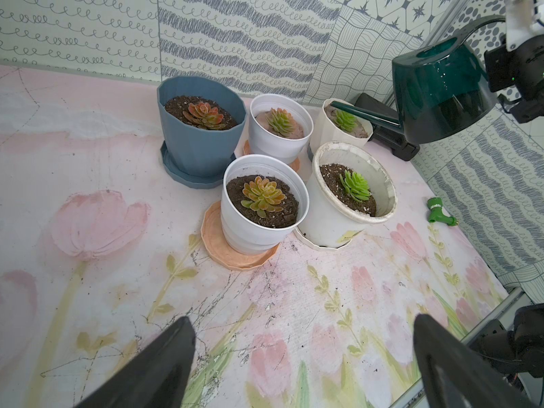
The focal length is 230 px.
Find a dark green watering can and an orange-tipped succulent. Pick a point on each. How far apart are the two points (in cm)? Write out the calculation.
Dark green watering can: pixel (443, 94), depth ≈ 41.1 cm
Orange-tipped succulent: pixel (261, 191), depth ≈ 33.3 cm
Offset across the image ≈ 35.3 cm
Depth offset = 41.1 - 33.3 = 7.8 cm
Distance = √(offset across the image² + depth offset²) = √(35.3² + 7.8²) = 36.2 cm
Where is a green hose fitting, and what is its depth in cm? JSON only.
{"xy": [434, 204], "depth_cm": 68.7}
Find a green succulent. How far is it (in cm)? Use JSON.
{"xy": [354, 183], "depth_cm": 41.6}
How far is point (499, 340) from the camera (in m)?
0.432
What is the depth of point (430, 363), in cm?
8.5
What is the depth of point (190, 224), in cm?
38.4
